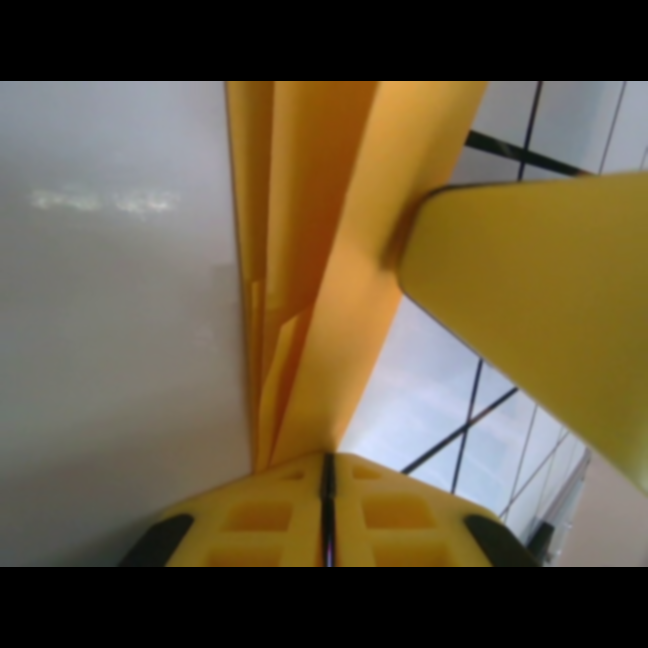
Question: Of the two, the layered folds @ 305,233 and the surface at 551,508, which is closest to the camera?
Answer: Between the layered folds @ 305,233 and the surface at 551,508, the lens is nearest to the layered folds @ 305,233.

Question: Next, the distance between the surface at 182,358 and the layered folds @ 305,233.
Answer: The surface at 182,358 and the layered folds @ 305,233 sit about 2.8 cm from each other.

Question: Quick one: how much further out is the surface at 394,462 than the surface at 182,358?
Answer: The front-to-back separation from the surface at 182,358 back to the surface at 394,462 is 6.1 cm.

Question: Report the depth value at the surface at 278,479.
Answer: In this image, the depth of the surface at 278,479 is roughly 7.6 cm.

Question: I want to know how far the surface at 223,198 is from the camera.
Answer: From the lens, the surface at 223,198 is about 5.9 cm away.

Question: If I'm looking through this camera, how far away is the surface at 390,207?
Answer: The z-distance from the camera to the surface at 390,207 is 6.8 cm.

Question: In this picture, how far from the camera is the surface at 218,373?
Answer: From the lens, the surface at 218,373 is about 6.7 cm away.

